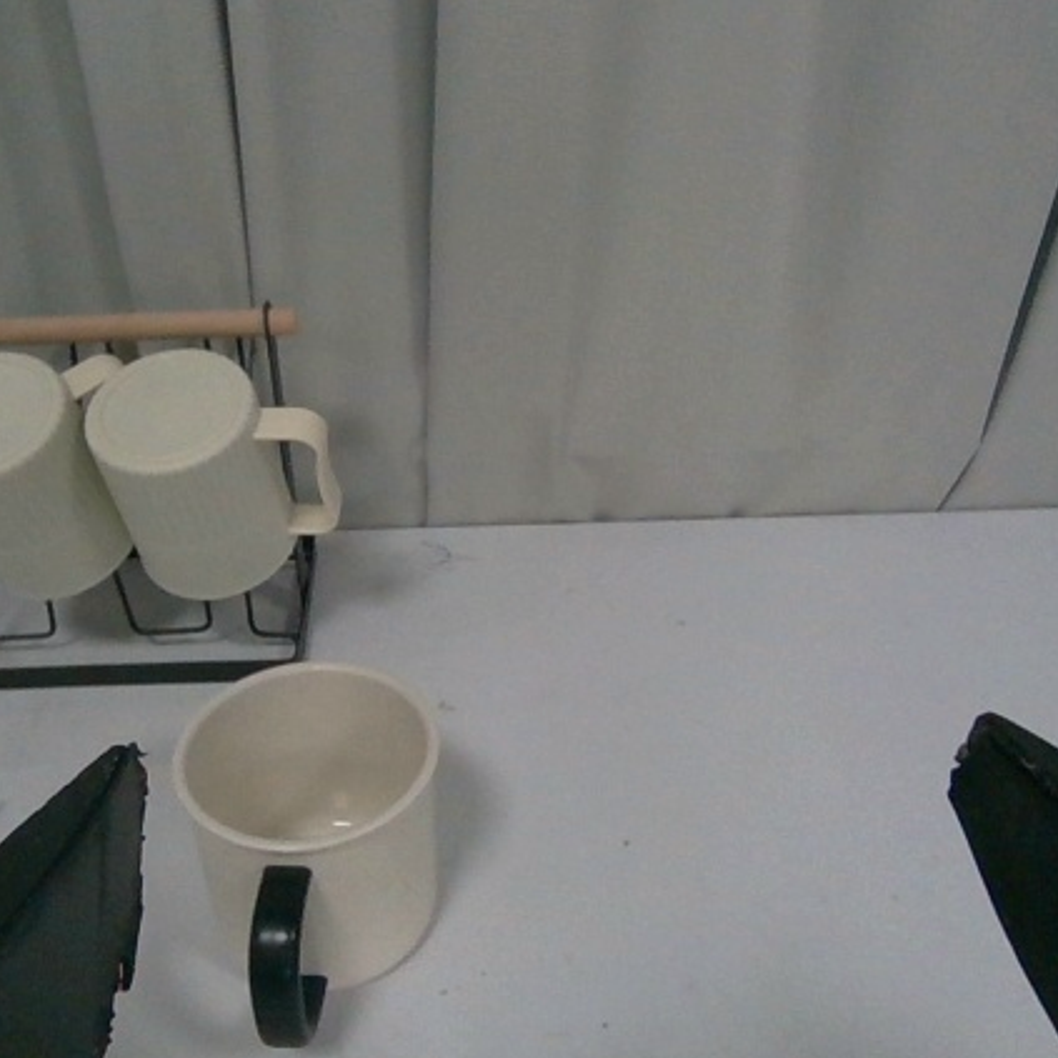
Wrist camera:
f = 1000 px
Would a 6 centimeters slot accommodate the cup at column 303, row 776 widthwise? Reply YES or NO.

NO.

